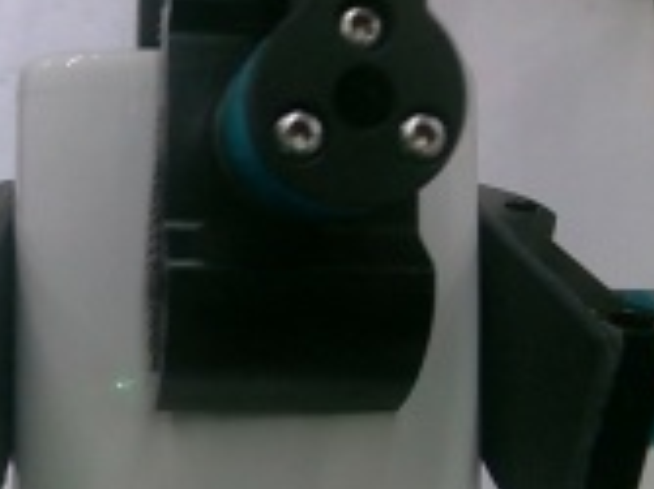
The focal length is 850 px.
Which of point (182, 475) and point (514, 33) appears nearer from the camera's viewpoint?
point (182, 475)

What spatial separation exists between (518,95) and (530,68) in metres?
0.011

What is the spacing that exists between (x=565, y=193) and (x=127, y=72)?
0.207 metres

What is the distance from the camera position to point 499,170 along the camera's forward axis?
27.4 centimetres

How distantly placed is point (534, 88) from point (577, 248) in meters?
0.056

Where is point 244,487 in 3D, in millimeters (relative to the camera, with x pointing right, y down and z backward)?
(-8, 24, -85)

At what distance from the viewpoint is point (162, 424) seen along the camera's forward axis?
0.268 ft

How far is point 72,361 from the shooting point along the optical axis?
7.9 cm

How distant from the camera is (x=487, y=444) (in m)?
0.094

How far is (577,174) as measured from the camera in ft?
0.896

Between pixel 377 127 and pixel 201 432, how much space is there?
0.119 ft

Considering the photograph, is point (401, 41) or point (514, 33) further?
point (514, 33)

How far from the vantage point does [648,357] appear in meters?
0.076

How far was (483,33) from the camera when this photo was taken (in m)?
0.295

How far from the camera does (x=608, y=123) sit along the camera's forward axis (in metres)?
0.281

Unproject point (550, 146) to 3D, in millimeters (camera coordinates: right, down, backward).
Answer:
(66, -30, -277)

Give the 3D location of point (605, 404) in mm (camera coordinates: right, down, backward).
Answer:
(23, 14, -78)

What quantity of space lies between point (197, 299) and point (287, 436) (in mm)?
19

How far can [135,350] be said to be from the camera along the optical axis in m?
0.080
